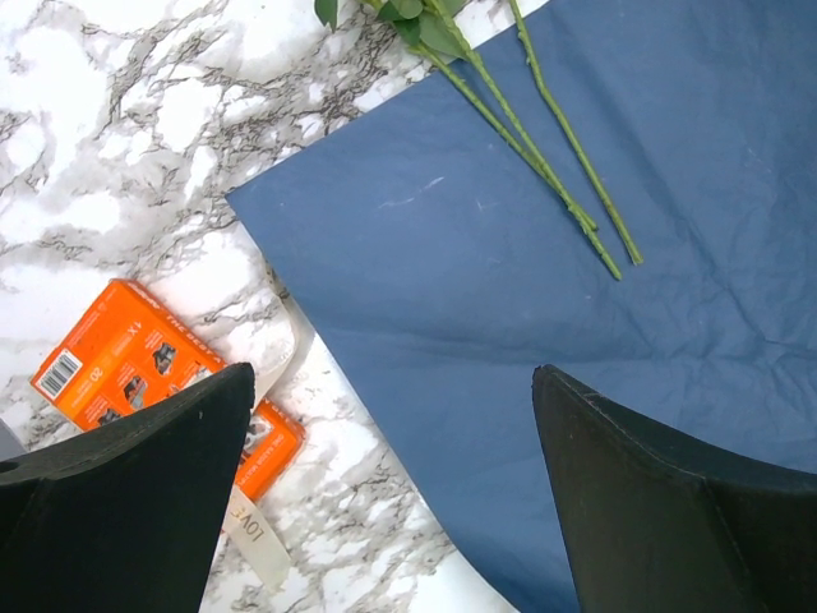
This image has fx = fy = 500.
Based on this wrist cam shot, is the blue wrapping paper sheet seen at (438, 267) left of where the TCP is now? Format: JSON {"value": false}
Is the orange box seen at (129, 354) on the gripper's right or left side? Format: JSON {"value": "left"}
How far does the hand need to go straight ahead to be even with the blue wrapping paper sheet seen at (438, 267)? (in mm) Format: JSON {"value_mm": 179}
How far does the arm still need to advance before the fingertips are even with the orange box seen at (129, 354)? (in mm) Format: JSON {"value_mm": 122}
